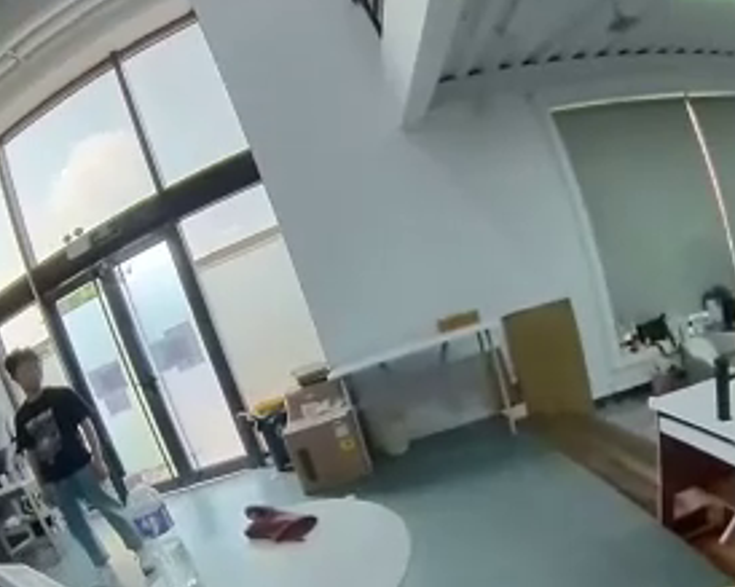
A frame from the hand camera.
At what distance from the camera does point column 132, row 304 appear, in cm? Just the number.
349.0
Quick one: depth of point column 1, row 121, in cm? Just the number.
349.6
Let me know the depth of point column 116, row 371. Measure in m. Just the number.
3.412
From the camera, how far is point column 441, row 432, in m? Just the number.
3.013
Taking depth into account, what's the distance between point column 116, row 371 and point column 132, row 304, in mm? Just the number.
676
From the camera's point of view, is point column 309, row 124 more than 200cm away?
yep
